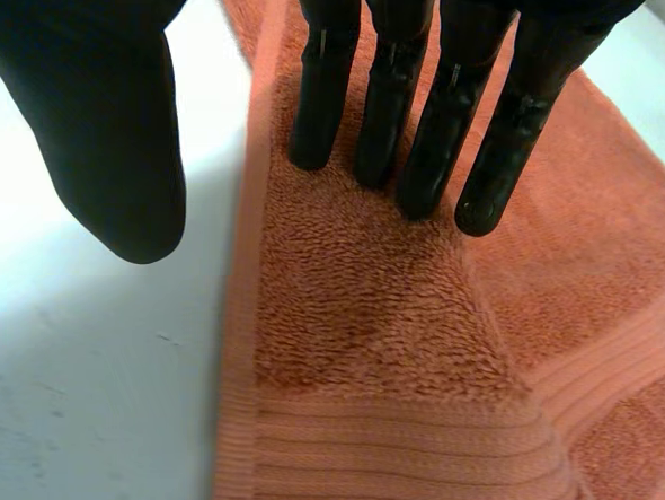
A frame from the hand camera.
Tell me which of the spot at pixel <23, 363> and the spot at pixel <220, 99> is more distant from the lens. My answer is the spot at pixel <220, 99>.
closer one? the spot at pixel <12, 415> / the spot at pixel <192, 151> Going with the spot at pixel <12, 415>.
what's the real distance the spot at pixel <192, 151> to the spot at pixel <220, 99> It's about 0.030 m.
camera to the spot at pixel <191, 244> distance pls 0.143 m or so.
the depth at the spot at pixel <125, 274>? Around 0.129 m.
How far into the scene is the spot at pixel <34, 277>, counting from the camera? That's 0.119 m.
For the log: distance between the spot at pixel <125, 274> and the spot at pixel <12, 415>? Looks like 0.044 m.
